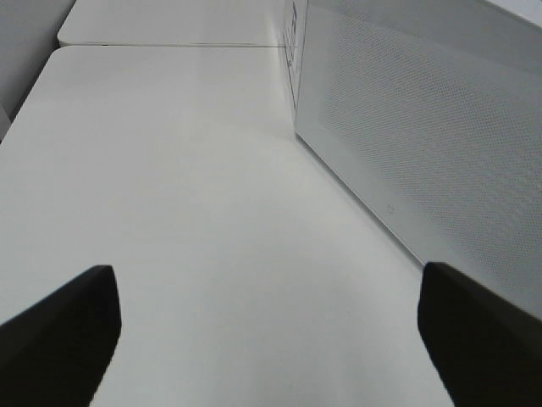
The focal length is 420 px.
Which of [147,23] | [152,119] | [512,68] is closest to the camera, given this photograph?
[512,68]

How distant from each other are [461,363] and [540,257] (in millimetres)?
234

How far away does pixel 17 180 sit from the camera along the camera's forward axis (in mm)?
484

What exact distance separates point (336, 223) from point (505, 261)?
0.552 feet

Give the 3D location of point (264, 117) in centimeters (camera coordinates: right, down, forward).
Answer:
(-0.6, -9.2, 56.8)

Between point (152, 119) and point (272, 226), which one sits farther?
point (152, 119)

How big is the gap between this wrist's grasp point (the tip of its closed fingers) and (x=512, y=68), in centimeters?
23.1

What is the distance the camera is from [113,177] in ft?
1.60

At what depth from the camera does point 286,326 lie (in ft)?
1.21

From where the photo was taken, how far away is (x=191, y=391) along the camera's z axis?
329mm

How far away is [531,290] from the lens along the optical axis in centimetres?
30.3

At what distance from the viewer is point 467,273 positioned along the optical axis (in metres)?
0.36

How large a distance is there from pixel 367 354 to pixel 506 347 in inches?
11.52

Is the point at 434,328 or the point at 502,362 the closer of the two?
the point at 502,362

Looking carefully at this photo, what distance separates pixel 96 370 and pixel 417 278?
1.153ft

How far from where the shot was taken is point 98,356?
107mm

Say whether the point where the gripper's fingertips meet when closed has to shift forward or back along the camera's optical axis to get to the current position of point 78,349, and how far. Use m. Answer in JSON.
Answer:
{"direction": "back", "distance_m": 0.024}

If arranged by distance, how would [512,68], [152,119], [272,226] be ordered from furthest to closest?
[152,119] → [272,226] → [512,68]

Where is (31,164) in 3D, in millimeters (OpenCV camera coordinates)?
(-282, -25, 502)

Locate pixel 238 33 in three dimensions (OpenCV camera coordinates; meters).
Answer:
(-0.053, -0.260, 0.721)

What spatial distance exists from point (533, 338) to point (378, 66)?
0.32 m

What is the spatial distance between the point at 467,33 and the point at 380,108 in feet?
0.36

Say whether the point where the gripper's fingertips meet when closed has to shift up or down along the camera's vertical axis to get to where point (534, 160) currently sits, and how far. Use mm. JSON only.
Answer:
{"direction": "up", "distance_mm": 47}

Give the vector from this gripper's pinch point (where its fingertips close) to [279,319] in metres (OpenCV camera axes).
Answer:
(0.009, 0.087, 0.251)

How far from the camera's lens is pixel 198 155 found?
1.690 feet

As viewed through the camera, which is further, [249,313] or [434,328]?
[249,313]

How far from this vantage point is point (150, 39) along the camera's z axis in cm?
70.4
